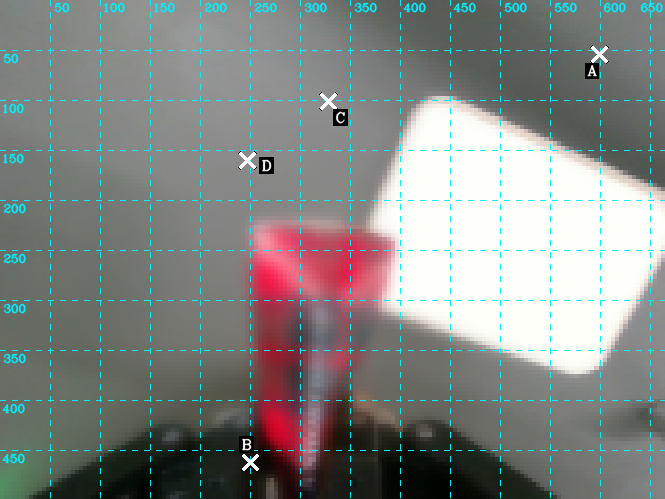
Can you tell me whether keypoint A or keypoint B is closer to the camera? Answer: The nearer one is keypoint B.
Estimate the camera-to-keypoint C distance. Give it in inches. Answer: Roughly 18.1 in from the viewpoint.
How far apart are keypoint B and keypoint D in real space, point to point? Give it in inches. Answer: Straight line: 16.3 in.
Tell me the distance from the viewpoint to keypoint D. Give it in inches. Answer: 18.5 in or so.
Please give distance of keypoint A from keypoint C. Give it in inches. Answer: The distance is about 12.7 in.
